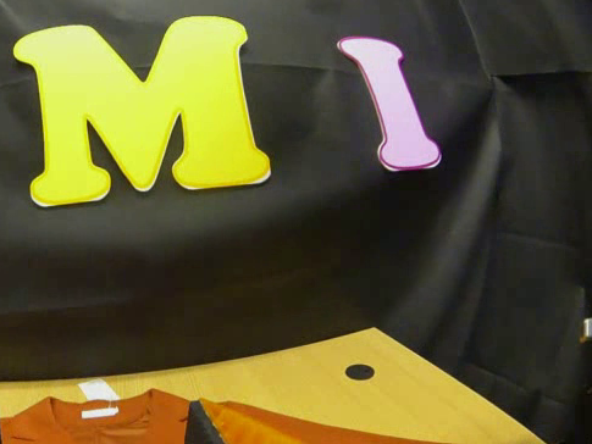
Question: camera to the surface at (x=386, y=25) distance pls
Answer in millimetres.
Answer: 695mm

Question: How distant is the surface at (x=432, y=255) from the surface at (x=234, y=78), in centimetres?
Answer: 55.0cm

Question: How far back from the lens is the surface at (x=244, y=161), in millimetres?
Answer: 562mm

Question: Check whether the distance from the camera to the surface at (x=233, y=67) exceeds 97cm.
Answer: No

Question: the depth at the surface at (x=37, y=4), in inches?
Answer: 16.1in

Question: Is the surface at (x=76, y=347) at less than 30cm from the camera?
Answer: No

